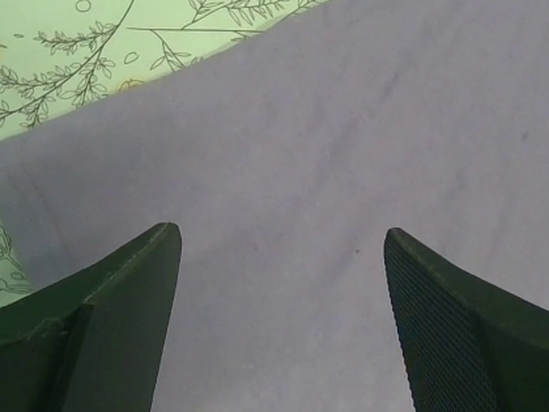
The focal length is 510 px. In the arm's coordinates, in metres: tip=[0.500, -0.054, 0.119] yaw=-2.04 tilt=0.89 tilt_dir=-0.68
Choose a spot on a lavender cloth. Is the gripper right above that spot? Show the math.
Lavender cloth: pixel (499, 101)
Spot straight below the gripper: (229, 208)
Gap right in the picture ~ 0.147 m
Gap up in the picture ~ 0.057 m
Picture right, in the arm's axes = (cos(yaw), sin(yaw)) = (cos(-2.04), sin(-2.04)) = (-0.452, -0.892)
Picture up, in the arm's axes = (-sin(yaw), cos(yaw)) = (0.892, -0.452)
Move = gap right * picture right + gap up * picture up = 0.147 * (-0.452, -0.892) + 0.057 * (0.892, -0.452) = (-0.016, -0.157) m
Goal = tip + move = (0.500, -0.054) + (-0.016, -0.157) = (0.484, -0.211) m
Length of the move = sqrt((-0.016)**2 + (-0.157)**2) = 0.158 m
Lined up (within 0.02 m)? 0.158 >= 0.02, so no
